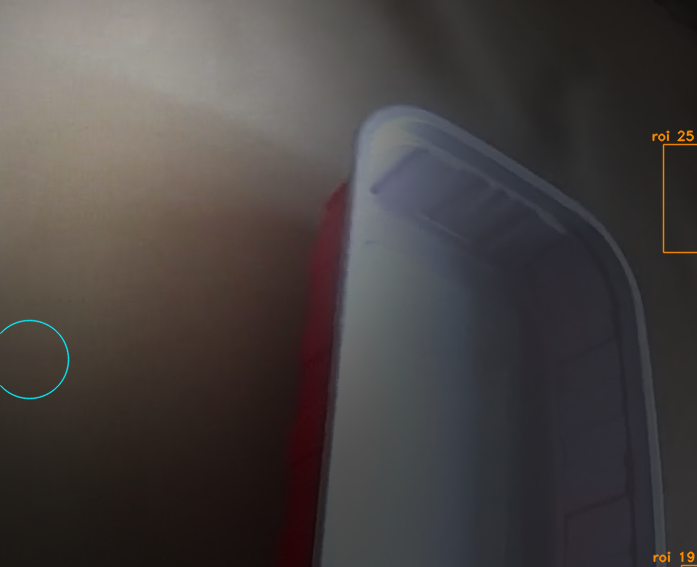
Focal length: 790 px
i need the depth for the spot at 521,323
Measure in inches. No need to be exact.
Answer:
10 in, roughly.
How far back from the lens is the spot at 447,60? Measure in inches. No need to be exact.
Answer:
The camera is 13 in from the spot at 447,60.
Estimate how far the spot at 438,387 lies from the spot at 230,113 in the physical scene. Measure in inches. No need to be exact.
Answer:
That's roughly 5 in.
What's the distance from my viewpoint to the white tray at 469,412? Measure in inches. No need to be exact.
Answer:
I'd say 9 in.
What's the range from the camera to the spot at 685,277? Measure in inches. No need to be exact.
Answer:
14 in from the camera.
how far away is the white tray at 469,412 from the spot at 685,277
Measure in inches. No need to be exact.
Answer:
Around 7 in, point to point.
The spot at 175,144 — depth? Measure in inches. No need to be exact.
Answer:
The camera is 10 in from the spot at 175,144.
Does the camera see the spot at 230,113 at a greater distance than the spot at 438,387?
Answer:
Yes.
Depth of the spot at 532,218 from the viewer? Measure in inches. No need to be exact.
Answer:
It's roughly 9 in from the lens.
